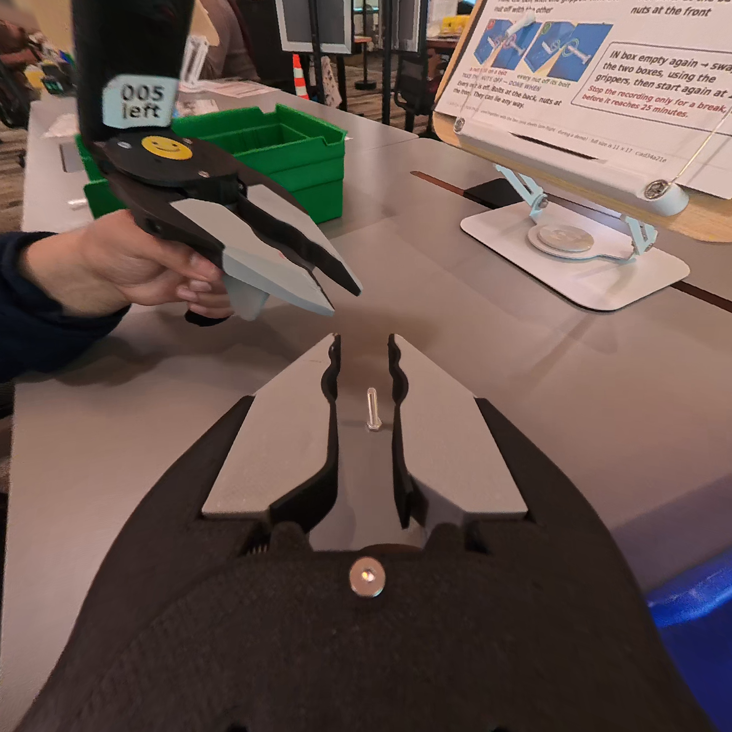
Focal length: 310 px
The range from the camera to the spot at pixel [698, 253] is 14.5 inches.
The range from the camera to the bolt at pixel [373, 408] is 8.9 inches.
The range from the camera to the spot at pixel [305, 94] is 109.6 inches.
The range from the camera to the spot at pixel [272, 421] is 3.4 inches.
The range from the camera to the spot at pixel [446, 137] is 13.5 inches.
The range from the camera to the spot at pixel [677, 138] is 8.1 inches.
